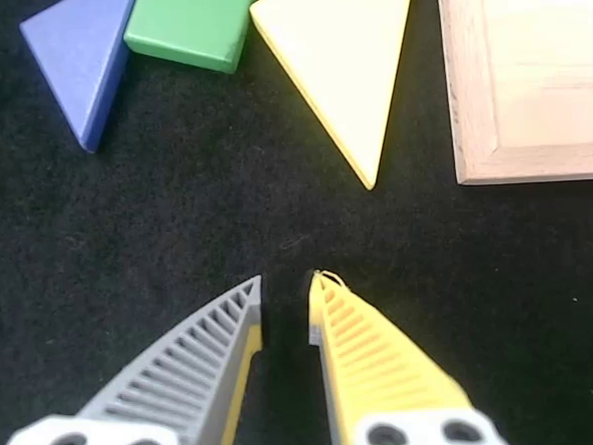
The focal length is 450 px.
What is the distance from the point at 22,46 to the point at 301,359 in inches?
5.72

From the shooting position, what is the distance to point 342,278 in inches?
5.70

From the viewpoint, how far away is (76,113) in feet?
0.475

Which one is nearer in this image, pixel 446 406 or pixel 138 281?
pixel 446 406

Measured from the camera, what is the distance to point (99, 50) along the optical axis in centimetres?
14.6

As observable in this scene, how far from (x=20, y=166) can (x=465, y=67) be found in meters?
0.149

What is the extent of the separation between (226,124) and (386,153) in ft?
0.175

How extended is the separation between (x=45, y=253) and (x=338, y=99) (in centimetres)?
10.9

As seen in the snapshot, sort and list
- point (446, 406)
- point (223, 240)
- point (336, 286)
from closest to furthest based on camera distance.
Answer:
point (446, 406)
point (336, 286)
point (223, 240)

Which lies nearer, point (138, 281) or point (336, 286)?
point (336, 286)

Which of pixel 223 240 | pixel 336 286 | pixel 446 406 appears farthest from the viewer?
pixel 223 240

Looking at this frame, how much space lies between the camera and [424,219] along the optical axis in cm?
14.4

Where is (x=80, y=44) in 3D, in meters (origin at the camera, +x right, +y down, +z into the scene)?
(-0.070, -0.058, 0.146)

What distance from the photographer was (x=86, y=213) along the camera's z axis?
0.153 metres

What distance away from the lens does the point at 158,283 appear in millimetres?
149

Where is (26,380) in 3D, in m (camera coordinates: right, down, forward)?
(-0.089, 0.052, 0.150)

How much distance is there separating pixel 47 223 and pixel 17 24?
0.239 feet

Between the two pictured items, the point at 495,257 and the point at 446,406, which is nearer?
the point at 446,406

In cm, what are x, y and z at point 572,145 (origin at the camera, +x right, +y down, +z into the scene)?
(8.1, -2.3, 13.5)

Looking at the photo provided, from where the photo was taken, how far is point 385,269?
5.66 inches

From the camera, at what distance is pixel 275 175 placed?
149 mm

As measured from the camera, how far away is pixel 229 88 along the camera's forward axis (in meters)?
0.152

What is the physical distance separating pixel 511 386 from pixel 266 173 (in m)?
0.099
